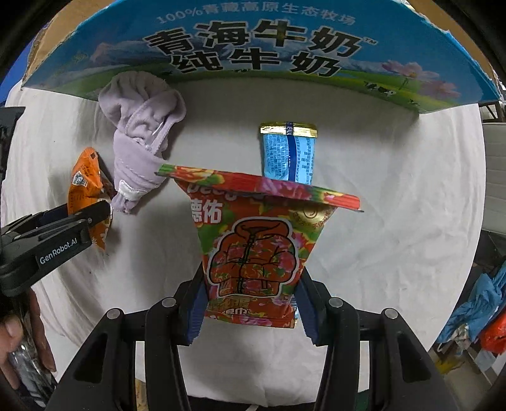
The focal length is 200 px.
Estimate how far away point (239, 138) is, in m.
0.135
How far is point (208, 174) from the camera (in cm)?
6.8
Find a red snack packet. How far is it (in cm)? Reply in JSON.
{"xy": [259, 227], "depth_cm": 8.1}
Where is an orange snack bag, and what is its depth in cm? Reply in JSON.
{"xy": [90, 187], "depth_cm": 11.5}
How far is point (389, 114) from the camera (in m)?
0.123
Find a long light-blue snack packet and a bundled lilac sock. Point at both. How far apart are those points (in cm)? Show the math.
Long light-blue snack packet: pixel (288, 143), depth: about 12.8 cm
Bundled lilac sock: pixel (139, 103), depth: about 10.1 cm
Difference in the image plane: about 10.5 cm
Depth difference = 12.8 - 10.1 = 2.7 cm
Total distance = sqrt(difference in the image plane^2 + depth difference^2) = sqrt(10.5^2 + 2.7^2) = 10.8 cm
